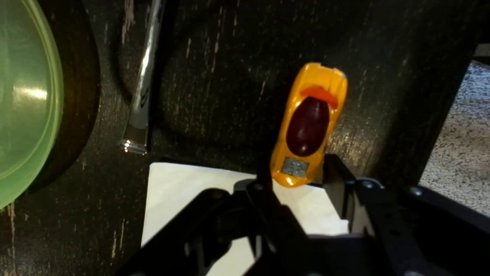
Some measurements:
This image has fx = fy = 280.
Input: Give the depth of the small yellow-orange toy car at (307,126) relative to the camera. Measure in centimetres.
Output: 14.3 centimetres
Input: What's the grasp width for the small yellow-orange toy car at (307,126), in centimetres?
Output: 2.6 centimetres
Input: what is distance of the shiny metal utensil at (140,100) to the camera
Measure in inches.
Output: 6.4 inches
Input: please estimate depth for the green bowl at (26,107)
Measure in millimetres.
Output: 164 millimetres
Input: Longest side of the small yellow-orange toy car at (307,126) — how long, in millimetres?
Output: 66 millimetres
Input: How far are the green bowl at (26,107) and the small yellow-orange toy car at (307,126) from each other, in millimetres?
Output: 161 millimetres
